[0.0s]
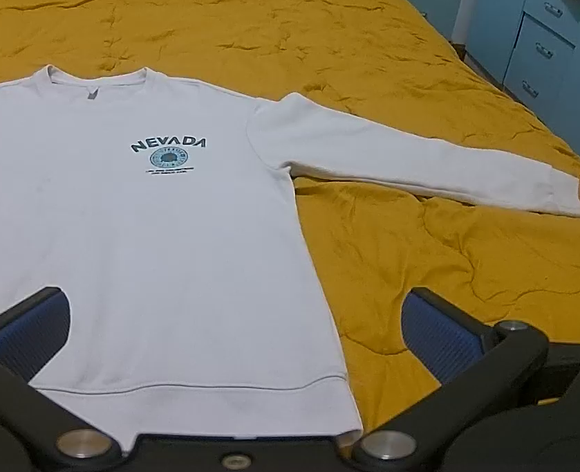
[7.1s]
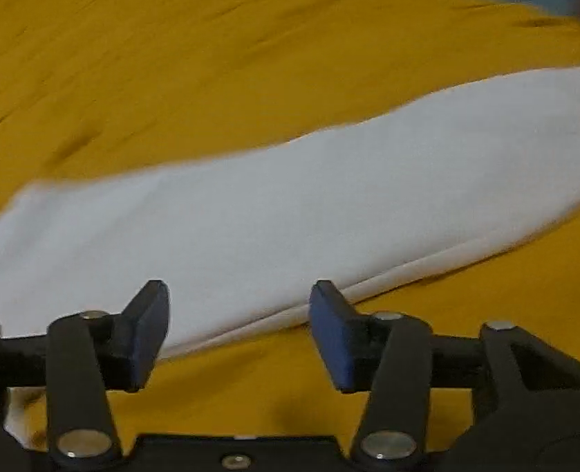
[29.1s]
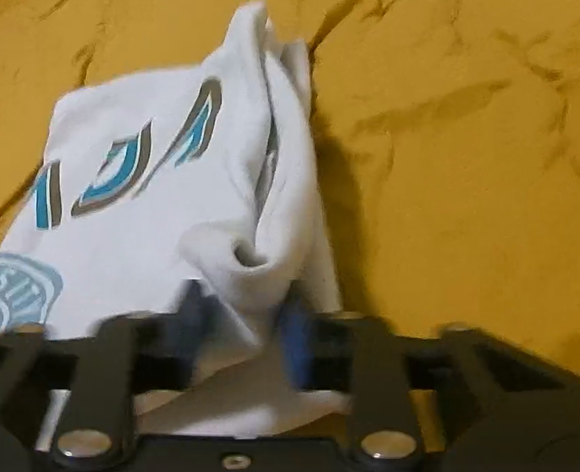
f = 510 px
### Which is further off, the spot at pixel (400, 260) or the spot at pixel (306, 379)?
spot at pixel (400, 260)

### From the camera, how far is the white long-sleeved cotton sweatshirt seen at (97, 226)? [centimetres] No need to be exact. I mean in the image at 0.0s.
48

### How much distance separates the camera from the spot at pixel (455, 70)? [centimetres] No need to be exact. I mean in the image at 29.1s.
25

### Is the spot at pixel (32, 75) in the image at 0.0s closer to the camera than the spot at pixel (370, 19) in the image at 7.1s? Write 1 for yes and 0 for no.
0

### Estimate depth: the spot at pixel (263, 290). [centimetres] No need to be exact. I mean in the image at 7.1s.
24

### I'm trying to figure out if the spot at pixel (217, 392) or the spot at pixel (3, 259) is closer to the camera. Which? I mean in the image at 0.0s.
spot at pixel (217, 392)

